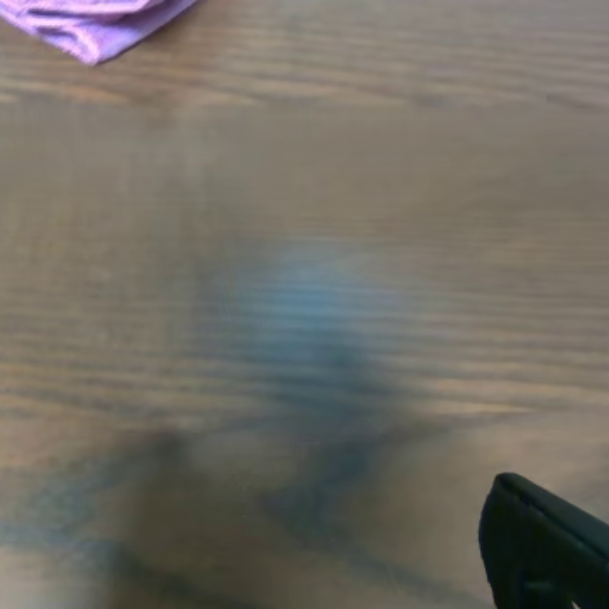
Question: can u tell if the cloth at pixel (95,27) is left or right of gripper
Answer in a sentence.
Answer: The cloth lies to the gripper's left.

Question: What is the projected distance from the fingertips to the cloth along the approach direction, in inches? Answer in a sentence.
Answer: The approach-axis offset between the TCP and the cloth is 10.8 inches.

